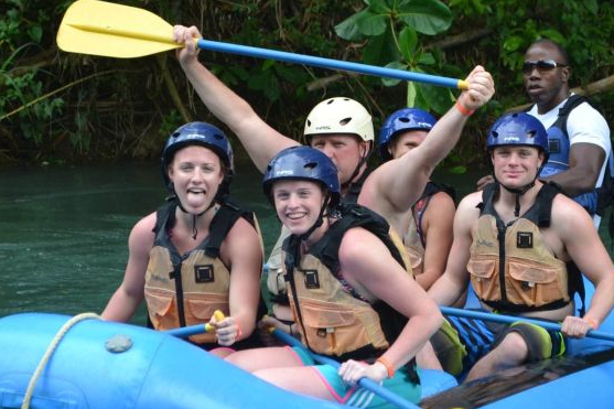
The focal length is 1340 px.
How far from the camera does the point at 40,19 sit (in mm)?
10848

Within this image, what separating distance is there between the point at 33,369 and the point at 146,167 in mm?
7947

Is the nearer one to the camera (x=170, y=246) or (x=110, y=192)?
(x=170, y=246)

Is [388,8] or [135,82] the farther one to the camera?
[135,82]

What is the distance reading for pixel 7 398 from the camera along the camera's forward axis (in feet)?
9.88

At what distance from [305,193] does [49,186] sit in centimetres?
664

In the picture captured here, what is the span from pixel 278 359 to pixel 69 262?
3.91 m

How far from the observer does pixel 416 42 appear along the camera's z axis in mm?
5281

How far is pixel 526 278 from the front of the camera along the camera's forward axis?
4.36 m

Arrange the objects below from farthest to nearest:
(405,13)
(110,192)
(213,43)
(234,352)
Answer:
(110,192), (405,13), (213,43), (234,352)

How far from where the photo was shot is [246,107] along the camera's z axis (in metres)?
4.39

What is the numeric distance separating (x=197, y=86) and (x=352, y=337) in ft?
3.86

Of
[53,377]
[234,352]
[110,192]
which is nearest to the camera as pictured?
[53,377]

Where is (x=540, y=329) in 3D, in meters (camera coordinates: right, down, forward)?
(0.76, 0.41, 4.32)

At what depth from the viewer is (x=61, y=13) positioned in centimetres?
1094

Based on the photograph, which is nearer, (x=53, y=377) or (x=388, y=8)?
(x=53, y=377)

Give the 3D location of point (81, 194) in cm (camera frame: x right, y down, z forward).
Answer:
(-160, -7, 957)

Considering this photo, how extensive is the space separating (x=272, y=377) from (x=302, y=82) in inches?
276

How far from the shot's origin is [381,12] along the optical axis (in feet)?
17.5

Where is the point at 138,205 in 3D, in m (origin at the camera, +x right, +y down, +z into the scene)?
(-1.14, 0.01, 9.10)

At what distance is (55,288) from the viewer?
262 inches

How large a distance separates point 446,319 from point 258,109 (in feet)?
22.5

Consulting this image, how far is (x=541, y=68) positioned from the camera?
5.22 m
